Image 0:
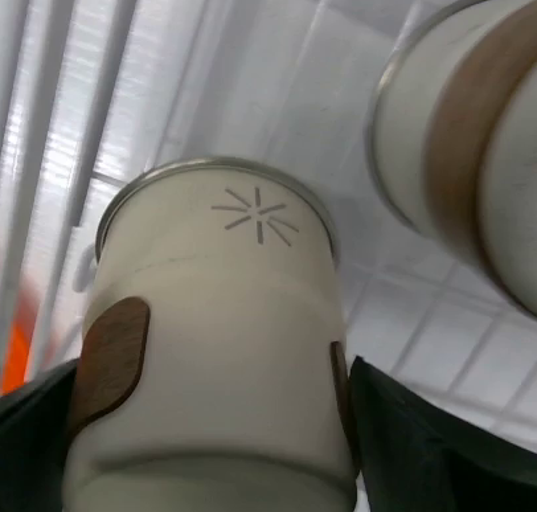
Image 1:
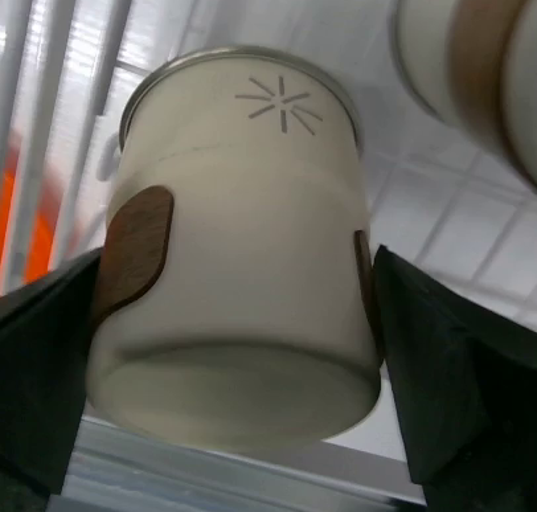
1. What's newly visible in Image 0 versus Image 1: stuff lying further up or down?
up
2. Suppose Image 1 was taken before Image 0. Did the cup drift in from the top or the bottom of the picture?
the top
